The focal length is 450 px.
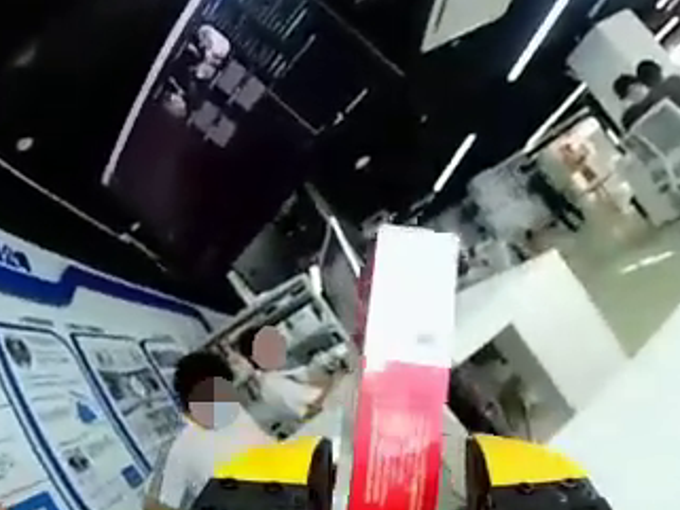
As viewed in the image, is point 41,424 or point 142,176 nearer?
point 142,176

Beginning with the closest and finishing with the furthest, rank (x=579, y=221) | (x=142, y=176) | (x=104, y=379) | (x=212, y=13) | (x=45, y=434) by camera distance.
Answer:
(x=212, y=13), (x=142, y=176), (x=45, y=434), (x=104, y=379), (x=579, y=221)

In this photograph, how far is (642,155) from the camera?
2.446m

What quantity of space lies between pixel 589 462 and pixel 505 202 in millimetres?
5202

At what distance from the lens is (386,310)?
0.108m

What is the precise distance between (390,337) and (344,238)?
1.730 ft

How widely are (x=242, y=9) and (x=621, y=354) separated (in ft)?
6.843

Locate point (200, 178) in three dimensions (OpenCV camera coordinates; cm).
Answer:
(-26.2, -13.9, 80.3)

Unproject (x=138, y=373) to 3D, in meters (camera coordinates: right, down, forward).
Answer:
(-1.361, 0.788, 2.730)

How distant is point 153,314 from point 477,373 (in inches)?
110.81

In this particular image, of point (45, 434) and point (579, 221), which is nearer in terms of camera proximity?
point (45, 434)

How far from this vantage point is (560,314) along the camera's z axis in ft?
5.961

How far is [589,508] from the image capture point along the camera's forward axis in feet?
0.212

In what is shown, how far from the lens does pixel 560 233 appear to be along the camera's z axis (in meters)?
4.786

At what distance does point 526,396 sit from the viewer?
191.1 centimetres

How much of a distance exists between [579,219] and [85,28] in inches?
197.22

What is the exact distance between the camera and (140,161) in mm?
825

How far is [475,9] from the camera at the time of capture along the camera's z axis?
311.2 centimetres

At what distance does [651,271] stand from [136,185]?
3.492 m

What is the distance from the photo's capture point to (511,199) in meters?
5.136

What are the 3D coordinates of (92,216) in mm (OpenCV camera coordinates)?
(-1787, -255, 2869)

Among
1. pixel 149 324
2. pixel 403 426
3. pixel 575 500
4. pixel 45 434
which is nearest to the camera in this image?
pixel 575 500
